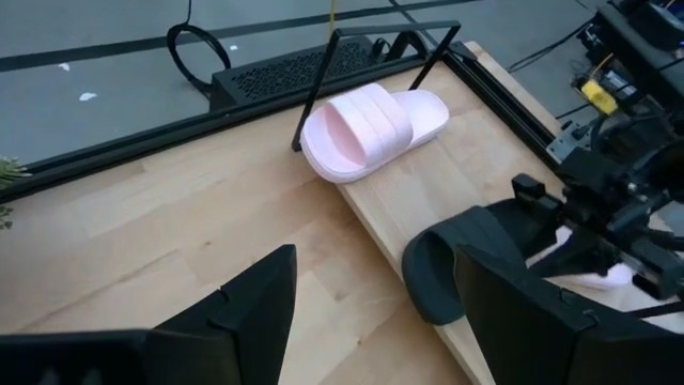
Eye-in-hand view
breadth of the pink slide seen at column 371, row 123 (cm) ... 9.5
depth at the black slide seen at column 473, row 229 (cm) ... 37.2
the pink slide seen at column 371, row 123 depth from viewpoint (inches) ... 15.1
